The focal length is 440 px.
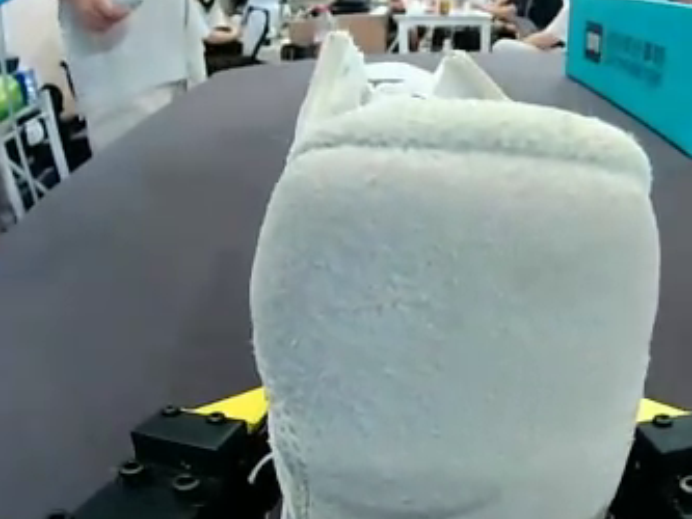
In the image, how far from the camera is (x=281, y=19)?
9.874 ft

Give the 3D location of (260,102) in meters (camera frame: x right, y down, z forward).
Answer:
(-0.121, -0.206, 0.557)

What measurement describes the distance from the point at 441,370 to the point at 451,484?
19 millimetres

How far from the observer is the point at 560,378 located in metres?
0.056

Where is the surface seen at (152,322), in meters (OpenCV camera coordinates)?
(-0.100, 0.033, 0.208)

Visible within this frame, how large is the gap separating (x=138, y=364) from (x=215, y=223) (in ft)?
0.411

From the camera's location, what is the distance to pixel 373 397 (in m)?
0.061

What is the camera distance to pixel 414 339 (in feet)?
0.195

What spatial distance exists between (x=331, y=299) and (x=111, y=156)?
495 millimetres

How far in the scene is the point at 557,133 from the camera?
55mm

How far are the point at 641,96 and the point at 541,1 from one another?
243.7cm

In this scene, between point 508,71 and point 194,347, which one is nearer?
point 194,347

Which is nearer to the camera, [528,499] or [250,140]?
[528,499]

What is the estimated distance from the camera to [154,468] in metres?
0.078

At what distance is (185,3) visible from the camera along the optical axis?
34.31 inches

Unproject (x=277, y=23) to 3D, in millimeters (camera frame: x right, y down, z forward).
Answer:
(-608, -1783, 3013)

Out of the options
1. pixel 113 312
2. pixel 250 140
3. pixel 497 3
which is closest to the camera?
pixel 113 312

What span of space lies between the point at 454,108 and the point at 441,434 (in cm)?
4.8

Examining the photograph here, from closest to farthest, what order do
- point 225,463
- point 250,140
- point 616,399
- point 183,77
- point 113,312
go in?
point 616,399 < point 225,463 < point 113,312 < point 250,140 < point 183,77

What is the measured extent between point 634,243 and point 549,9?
9.198 feet

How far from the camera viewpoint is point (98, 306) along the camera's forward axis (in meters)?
0.224

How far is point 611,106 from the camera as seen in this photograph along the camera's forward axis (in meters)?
0.428

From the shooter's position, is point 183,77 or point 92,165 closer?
point 92,165
